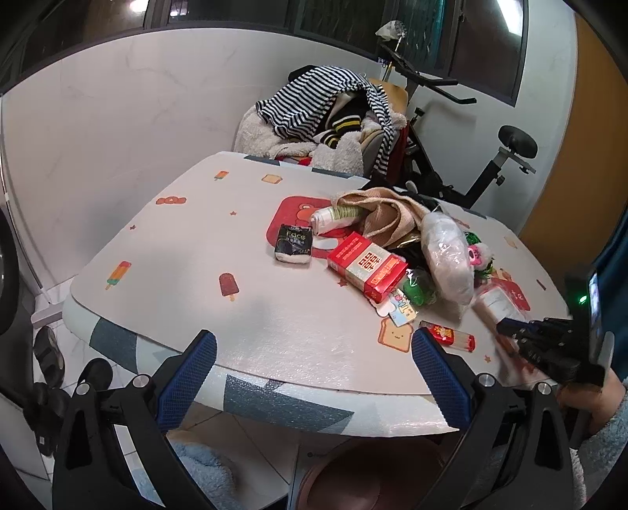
> How far is the point at <349, 374> from me, looking through this camera? Give it in centimetres.
21.3
> How far is the point at <263, 312> from me, looking through this camera? Give it in centimetres.
25.3
> How far is the point at <193, 206> from me, looking through this camera? Give it in centimetres.
38.5
> How far is the point at <134, 340> from me, looking through this camera? Give it in centimetres.
19.5
> How far is the point at <448, 326> from me, looking through this camera? Give it in centimetres.
26.9
